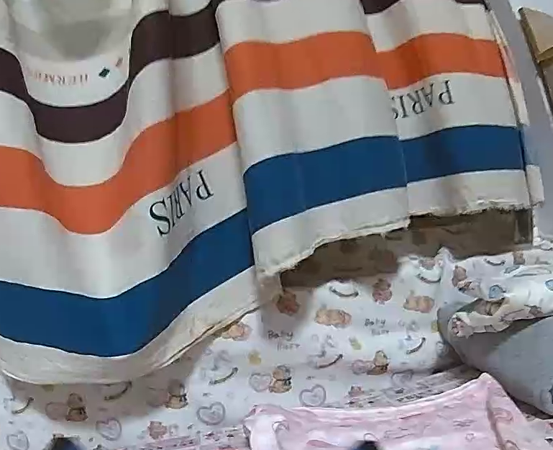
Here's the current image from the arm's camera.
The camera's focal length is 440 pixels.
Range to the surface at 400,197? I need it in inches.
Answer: Maybe 20.0 inches.
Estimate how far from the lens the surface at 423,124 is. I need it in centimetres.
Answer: That's 61.1 centimetres.
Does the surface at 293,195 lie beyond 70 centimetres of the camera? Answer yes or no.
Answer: no
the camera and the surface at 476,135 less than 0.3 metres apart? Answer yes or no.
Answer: no
